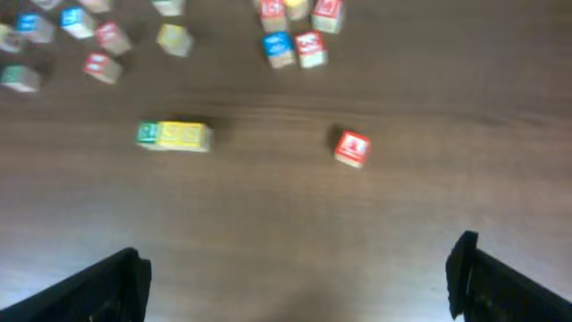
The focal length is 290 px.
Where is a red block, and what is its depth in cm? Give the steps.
Pixel: (352, 147)
Edge pixels: (347, 164), (358, 134)
Apparent size = √((358 - 347)² + (164 - 134)²) = 32 px
Actual size ≈ 3.8 cm
Distance from the camera = focal length × actual size / apparent size = 290 × 3.8 / 32 = 34.4 cm
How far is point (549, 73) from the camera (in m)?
0.348
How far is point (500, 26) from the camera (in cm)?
37.2
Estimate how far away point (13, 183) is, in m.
0.445
